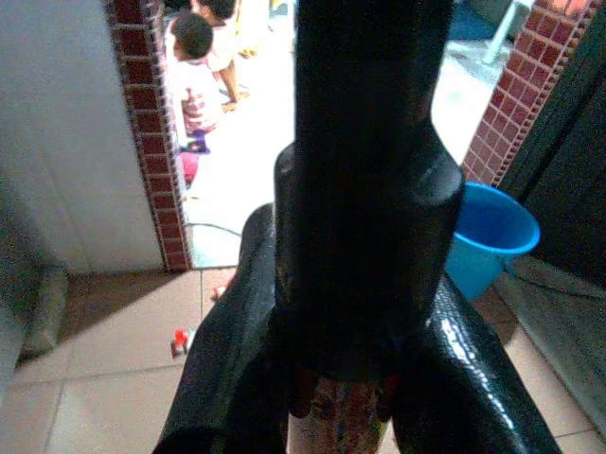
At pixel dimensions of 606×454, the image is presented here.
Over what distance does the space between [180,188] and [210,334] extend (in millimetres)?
839

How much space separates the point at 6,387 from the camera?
2.360 ft

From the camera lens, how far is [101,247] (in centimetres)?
91.8

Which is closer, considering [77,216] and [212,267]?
[77,216]

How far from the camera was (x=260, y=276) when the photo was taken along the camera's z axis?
0.219 feet

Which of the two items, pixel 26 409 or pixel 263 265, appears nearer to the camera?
pixel 263 265

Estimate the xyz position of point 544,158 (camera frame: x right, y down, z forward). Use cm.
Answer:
(62.0, -17.4, 100.3)

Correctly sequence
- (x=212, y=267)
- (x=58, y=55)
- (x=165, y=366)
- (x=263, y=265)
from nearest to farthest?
(x=263, y=265)
(x=58, y=55)
(x=165, y=366)
(x=212, y=267)

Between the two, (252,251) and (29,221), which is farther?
(29,221)

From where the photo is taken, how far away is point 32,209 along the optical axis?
0.817 meters

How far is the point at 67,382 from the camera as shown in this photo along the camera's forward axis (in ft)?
2.557

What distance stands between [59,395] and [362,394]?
910 millimetres

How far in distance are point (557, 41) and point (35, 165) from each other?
44.15 inches

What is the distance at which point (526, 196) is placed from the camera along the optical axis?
1.080m

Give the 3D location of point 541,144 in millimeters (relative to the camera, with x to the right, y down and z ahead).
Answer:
(591, -205, 972)

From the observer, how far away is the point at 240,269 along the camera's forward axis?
71 millimetres

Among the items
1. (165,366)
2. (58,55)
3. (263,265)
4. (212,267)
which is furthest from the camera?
(212,267)

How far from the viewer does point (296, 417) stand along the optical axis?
77 millimetres

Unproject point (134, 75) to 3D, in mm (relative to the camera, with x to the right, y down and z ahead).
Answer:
(-296, -258, 661)

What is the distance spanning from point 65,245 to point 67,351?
24.0 centimetres

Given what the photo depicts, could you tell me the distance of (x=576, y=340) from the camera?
38.01 inches

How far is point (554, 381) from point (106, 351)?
1012mm

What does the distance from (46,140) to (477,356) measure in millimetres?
859
